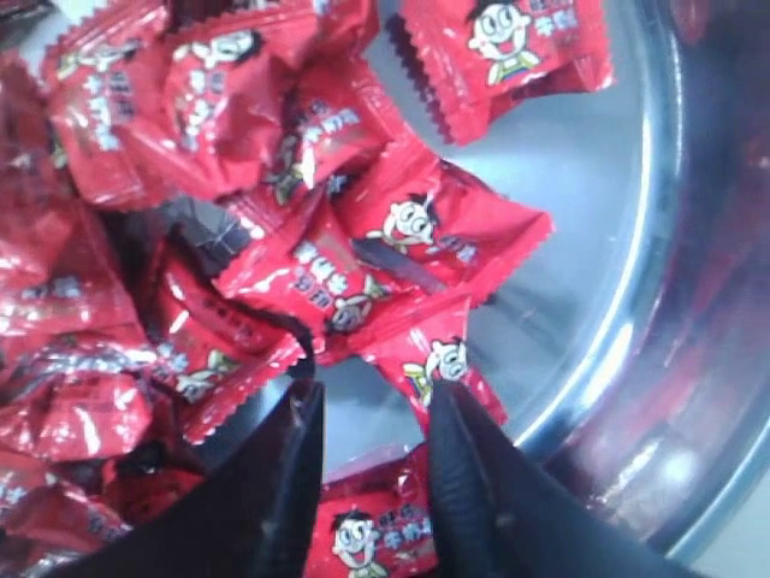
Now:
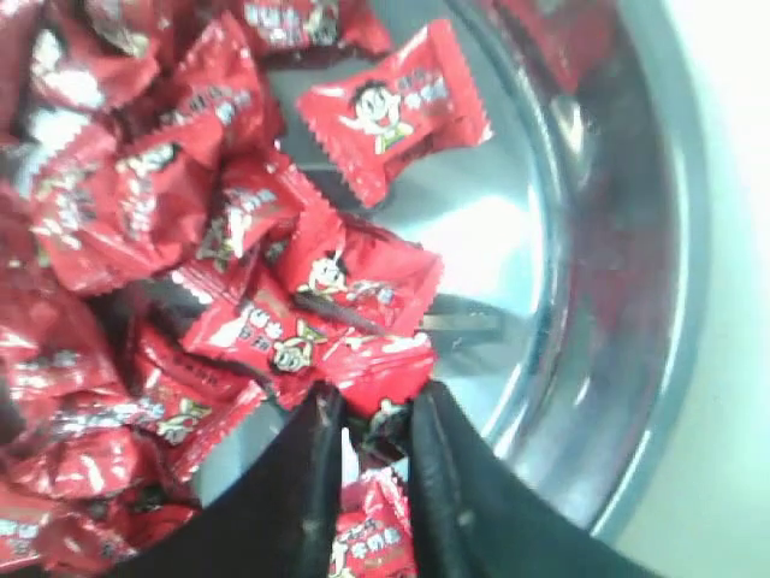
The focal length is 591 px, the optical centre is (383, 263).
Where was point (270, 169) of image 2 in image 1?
[354, 84]
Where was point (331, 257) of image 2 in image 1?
[419, 201]
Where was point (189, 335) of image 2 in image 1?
[225, 275]
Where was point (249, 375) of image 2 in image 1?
[290, 328]
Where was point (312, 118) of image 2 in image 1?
[417, 29]
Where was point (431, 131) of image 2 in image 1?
[557, 67]
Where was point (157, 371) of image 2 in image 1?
[184, 314]
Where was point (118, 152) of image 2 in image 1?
[169, 32]
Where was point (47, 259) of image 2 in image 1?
[64, 159]
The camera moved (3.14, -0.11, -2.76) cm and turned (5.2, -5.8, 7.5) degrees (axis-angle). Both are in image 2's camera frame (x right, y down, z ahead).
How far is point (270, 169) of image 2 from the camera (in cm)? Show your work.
Match in image 1: (354, 84)
Lens distortion: small
With the camera's turn undone = (354, 84) rotated by (-5.2, 5.8, -7.5) degrees = (395, 143)
Shift in x = 395 - 270 = 125 px
Pixels from centre = 395 - 383 = 12 px
Depth = (focal length · move right - pixels from centre · move ahead) / shift = (591 · 3.14 - 12 · (-2.76)) / 125 = (1855.74 - (-33.12)) / 125 = 1888.86 / 125 = 15.1 cm
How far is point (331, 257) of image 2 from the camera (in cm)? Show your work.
Match in image 1: (419, 201)
Lens distortion: small
With the camera's turn undone = (419, 201) rotated by (-5.2, 5.8, -7.5) degrees = (474, 246)
Shift in x = 474 - 331 = 143 px
Pixels from centre = 474 - 383 = 91 px
Depth = (focal length · move right - pixels from centre · move ahead) / shift = (591 · 3.14 - 91 · (-2.76)) / 143 = (1855.74 - (-251.16)) / 143 = 2106.9 / 143 = 14.7 cm
